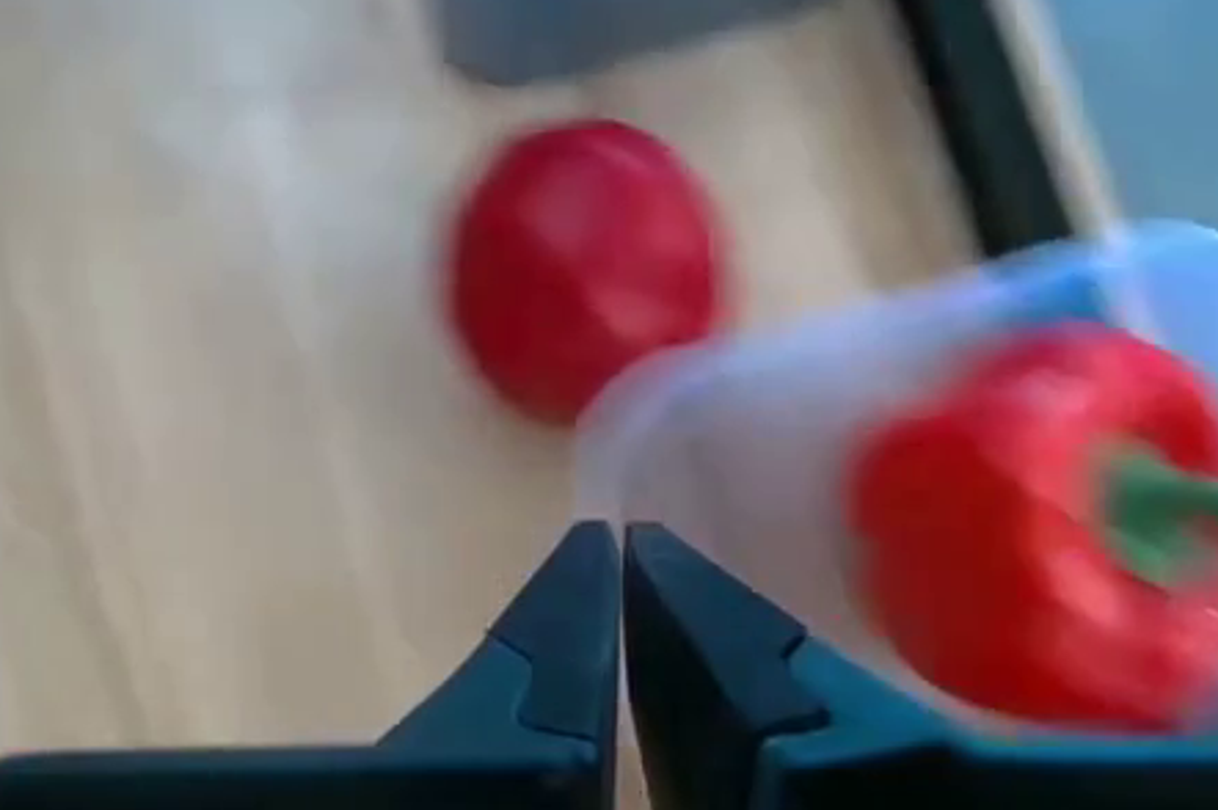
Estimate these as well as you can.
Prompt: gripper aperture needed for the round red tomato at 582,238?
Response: 6.0 centimetres

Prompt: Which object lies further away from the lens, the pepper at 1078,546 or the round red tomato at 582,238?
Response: The round red tomato

